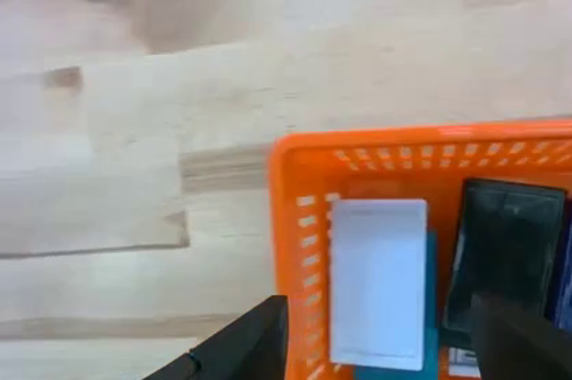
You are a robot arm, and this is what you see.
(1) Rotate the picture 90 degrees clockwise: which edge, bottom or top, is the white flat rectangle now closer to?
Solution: Bottom.
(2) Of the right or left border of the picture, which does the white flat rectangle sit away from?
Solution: Left.
